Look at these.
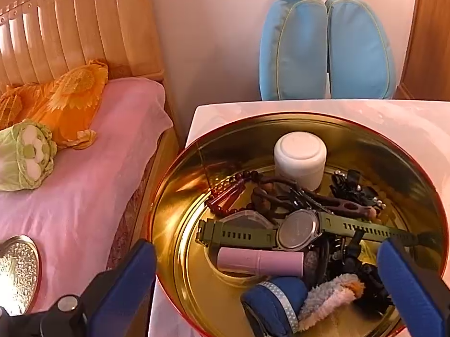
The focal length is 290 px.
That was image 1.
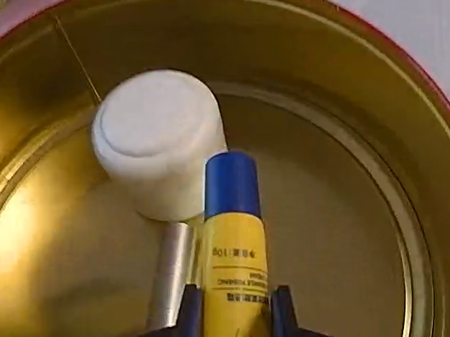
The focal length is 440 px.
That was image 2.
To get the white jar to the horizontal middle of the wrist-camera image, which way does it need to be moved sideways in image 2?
Right
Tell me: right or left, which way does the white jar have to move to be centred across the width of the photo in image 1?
Left
